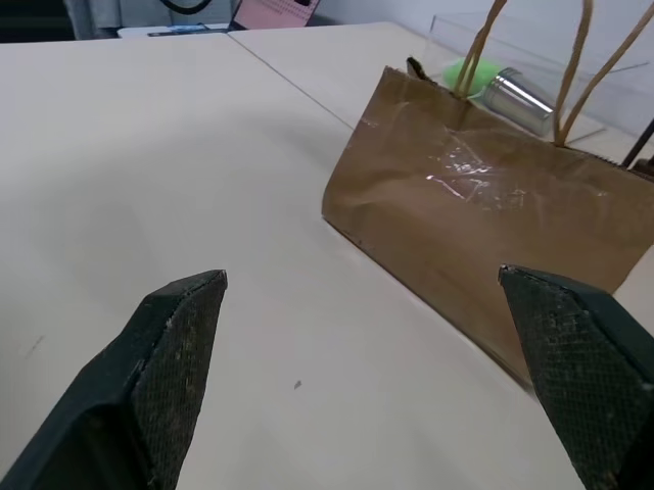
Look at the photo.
If I'm looking through this camera, how far away is point (361, 240)?
1. 14.4 cm 2. 31.0 cm
2.
How far away does point (376, 131) sit from the point where this was shot?
1. 28.2 cm 2. 17.8 cm
1.
What is the true 3D distance from point (361, 240) to point (556, 245)?
1. 6.5 cm 2. 26.9 cm 3. 3.2 cm 4. 13.3 cm
4.
the depth at point (637, 328)?
1. 3.5 cm 2. 6.6 cm 3. 1.8 cm 4. 12.6 cm
2.
Tell me: point (174, 349) or point (649, 234), which is nearer the camera?
1. point (649, 234) 2. point (174, 349)
2.
what's the real distance point (166, 456) to point (376, 131)
1. 25.3 cm 2. 49.5 cm
1.
